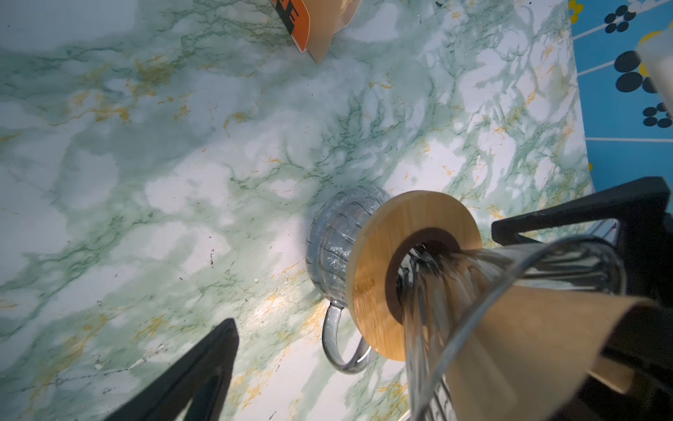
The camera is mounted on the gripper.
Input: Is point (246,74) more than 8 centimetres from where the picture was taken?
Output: yes
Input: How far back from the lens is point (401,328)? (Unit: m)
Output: Along the camera's viewing axis, point (401,328) is 0.14 metres out.
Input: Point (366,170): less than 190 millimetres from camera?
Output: no
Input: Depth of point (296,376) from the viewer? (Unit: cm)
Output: Relative to the camera, point (296,376) sits at a depth of 23 centimetres.
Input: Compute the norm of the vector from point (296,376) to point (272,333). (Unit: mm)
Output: Between point (296,376) and point (272,333), the distance is 52 millimetres.
